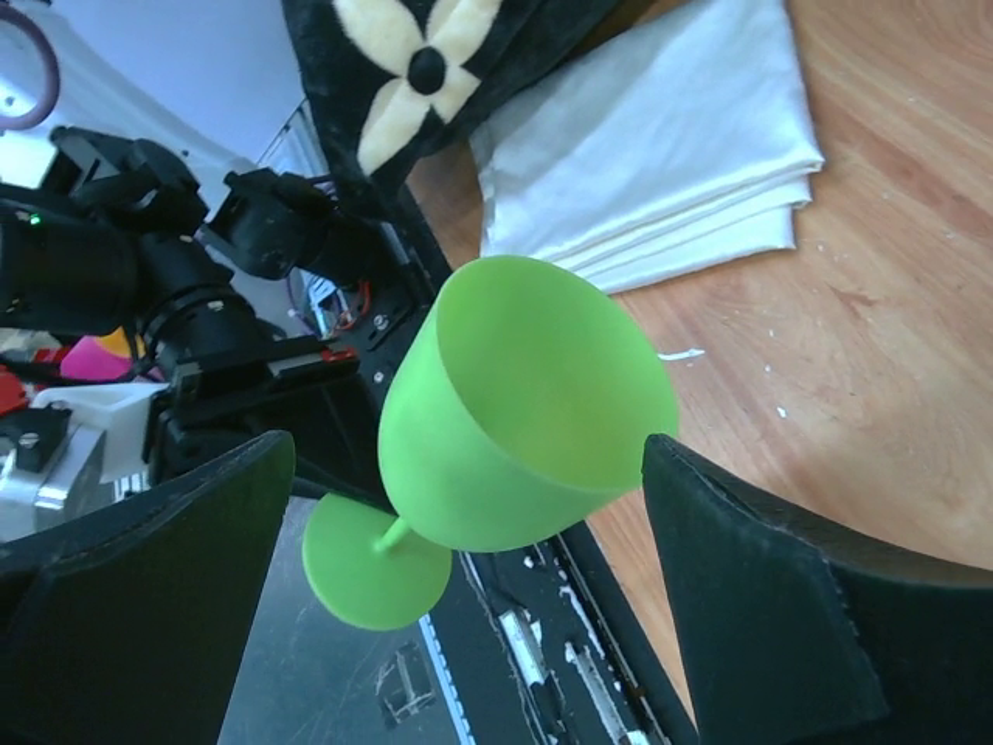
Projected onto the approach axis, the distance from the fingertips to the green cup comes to 3.9 cm.
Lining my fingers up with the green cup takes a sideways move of 1.9 cm right.
